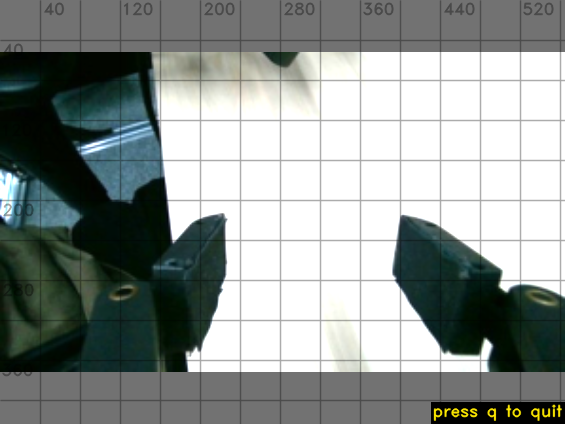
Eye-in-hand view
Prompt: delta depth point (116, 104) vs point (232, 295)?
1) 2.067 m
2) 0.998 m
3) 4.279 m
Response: 2

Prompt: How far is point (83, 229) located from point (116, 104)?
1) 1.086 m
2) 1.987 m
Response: 1

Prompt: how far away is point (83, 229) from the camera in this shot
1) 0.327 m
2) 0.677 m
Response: 1

